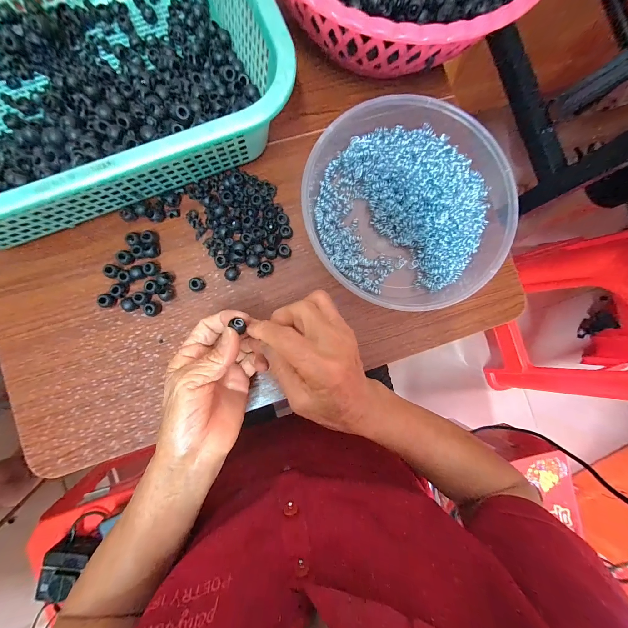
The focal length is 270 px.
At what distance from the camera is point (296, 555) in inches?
8.26

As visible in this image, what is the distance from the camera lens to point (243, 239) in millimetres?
302

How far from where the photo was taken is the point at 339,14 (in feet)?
0.770

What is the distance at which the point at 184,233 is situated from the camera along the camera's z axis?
306mm

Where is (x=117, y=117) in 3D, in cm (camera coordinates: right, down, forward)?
(-18.8, -18.9, 26.1)

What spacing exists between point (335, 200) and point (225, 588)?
36.1 cm

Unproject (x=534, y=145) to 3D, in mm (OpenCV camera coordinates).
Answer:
(325, -249, 401)

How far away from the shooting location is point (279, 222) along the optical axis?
0.305 metres

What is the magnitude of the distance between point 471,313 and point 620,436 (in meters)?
1.220

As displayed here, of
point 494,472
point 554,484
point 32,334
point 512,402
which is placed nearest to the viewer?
point 494,472

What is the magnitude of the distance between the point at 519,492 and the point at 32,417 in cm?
49.5

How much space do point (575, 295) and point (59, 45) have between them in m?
1.474

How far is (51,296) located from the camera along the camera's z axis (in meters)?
0.294

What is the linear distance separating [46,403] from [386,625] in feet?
1.181

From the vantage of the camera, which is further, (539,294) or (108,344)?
(539,294)

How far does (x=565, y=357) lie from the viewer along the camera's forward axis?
3.240 feet

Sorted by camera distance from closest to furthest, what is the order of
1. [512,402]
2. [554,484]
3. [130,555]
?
1. [130,555]
2. [554,484]
3. [512,402]

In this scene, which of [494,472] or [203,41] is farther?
[203,41]

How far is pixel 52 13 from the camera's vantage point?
0.996 feet

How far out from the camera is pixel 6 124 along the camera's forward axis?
294 millimetres

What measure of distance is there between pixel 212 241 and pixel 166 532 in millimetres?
275

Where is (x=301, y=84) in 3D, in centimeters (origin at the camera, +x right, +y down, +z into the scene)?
(-1.5, -27.8, 33.0)
